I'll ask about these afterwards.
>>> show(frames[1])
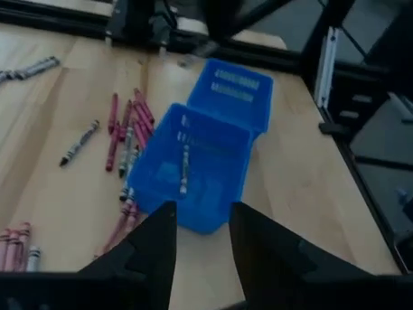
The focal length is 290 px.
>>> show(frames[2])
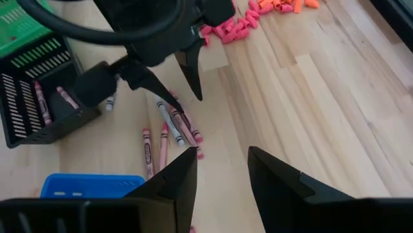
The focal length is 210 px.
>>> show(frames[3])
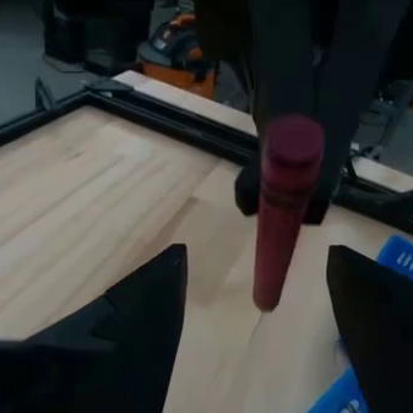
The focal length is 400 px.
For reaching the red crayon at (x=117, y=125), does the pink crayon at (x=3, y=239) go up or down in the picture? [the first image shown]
up
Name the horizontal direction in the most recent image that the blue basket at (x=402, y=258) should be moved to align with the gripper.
left
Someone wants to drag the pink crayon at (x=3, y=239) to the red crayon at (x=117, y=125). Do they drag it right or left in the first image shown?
right
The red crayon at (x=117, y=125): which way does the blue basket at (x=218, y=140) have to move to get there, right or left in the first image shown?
left
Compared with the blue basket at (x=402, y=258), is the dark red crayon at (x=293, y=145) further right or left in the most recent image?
left
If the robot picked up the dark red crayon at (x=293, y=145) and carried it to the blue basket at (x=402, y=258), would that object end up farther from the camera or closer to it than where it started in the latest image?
farther
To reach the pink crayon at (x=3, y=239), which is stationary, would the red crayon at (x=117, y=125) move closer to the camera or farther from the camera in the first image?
closer
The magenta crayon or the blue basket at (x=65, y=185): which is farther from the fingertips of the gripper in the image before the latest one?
the magenta crayon
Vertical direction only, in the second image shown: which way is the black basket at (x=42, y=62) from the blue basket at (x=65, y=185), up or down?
up
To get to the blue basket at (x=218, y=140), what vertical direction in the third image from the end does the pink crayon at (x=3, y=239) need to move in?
up
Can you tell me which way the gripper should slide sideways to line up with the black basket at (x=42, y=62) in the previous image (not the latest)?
left
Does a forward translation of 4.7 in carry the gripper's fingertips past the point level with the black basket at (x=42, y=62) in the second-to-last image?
no
